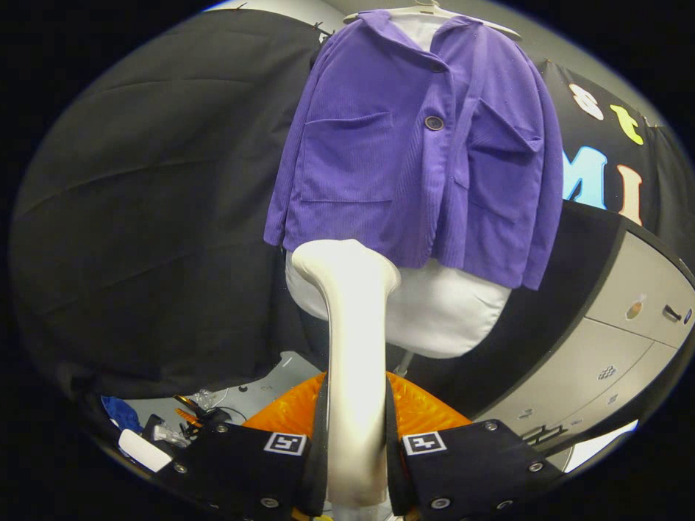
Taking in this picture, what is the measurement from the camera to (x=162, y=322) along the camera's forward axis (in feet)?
2.332

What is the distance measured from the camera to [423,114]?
21.2 centimetres

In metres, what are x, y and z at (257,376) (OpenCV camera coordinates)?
(-0.549, 0.786, 1.212)

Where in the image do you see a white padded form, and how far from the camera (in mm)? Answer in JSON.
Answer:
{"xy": [443, 310], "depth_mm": 270}

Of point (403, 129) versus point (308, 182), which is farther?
point (308, 182)

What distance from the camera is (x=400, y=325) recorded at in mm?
301

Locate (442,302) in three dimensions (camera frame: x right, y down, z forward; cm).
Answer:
(11.4, 5.7, 26.9)

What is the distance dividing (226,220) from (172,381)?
3.189 ft

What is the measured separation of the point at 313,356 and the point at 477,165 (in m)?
1.489

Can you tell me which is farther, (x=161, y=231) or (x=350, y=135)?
(x=161, y=231)

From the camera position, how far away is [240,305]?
955 mm

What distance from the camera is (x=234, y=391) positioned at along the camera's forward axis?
1153mm

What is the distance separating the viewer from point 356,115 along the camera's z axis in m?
0.257

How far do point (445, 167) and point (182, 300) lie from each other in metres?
0.948

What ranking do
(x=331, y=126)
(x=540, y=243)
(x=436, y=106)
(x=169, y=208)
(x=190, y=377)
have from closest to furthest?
(x=436, y=106) < (x=540, y=243) < (x=331, y=126) < (x=169, y=208) < (x=190, y=377)

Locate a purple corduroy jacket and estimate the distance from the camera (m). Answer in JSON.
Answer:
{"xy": [418, 156], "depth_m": 0.230}

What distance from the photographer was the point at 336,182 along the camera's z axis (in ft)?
0.953

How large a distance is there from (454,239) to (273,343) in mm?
1237

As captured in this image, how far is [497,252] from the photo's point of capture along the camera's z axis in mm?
233

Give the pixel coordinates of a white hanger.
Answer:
(437,11)

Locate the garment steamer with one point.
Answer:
(354,350)
